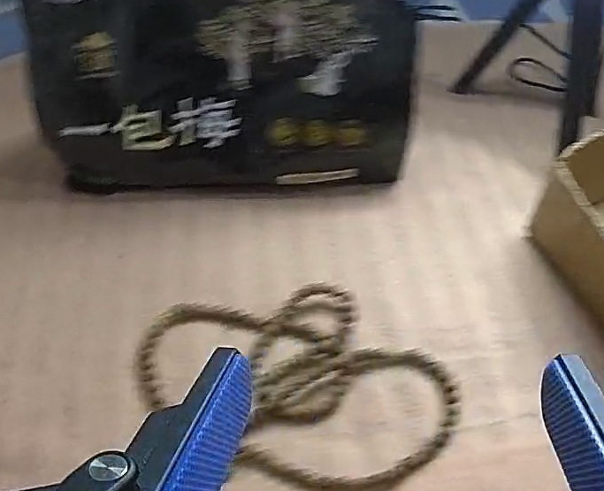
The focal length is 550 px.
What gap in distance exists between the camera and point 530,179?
359mm

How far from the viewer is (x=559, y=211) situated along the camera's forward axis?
28.1 cm

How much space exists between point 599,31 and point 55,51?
34.4 centimetres

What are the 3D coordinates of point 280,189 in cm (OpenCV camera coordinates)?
(-1.4, -3.6, 35.2)

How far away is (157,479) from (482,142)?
1.188 feet

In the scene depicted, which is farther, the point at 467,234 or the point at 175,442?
the point at 467,234

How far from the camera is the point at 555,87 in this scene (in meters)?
0.432

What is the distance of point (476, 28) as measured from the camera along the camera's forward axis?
495mm

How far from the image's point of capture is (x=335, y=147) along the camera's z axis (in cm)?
32.4

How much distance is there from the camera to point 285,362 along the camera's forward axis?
27.0cm

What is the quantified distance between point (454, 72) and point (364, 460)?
1.113 ft

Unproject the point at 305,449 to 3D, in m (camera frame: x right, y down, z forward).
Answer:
(-0.001, 0.096, 0.245)

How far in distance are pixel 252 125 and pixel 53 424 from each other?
0.203 meters

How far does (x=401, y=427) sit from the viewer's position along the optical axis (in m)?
0.250

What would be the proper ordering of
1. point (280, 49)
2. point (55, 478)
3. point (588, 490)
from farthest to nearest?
point (280, 49)
point (55, 478)
point (588, 490)

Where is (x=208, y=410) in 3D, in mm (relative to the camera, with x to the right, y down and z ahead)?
(-18, 30, 98)

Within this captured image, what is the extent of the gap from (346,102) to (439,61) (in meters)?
0.191

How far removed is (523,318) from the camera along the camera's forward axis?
11.23 inches

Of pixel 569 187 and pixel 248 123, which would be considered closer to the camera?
pixel 569 187

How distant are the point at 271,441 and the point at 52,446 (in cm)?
11.3

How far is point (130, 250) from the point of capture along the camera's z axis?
0.321 m

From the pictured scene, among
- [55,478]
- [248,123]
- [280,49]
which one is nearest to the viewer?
[55,478]

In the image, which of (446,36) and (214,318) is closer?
(214,318)
